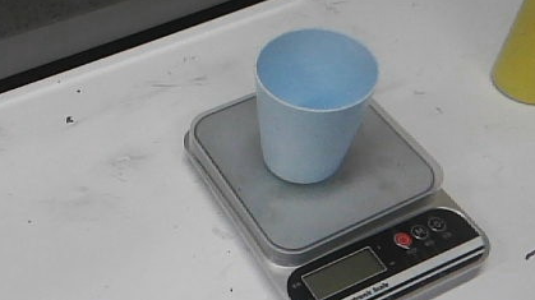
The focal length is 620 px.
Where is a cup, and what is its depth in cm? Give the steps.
Location: (317, 75)
Endpoints: (316, 28), (316, 181)
Span in the image = 181 - 28 = 153 px
Actual span: about 10.0 cm
Distance = focal length * actual span / span in the image = 620 * 10.0 / 153 = 40.5 cm
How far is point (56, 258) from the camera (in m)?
0.46
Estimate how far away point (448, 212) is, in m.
0.44
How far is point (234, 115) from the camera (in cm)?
48.0
